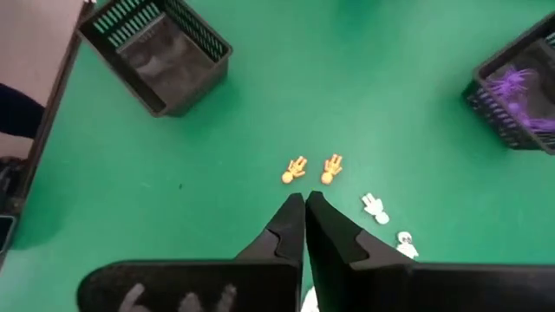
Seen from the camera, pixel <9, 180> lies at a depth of 32.3 cm.
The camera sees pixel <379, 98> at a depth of 34.3 cm.
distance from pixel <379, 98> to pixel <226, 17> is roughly 22.6 cm
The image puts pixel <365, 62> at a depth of 35.4 cm.
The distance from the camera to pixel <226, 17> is 37.5 cm.
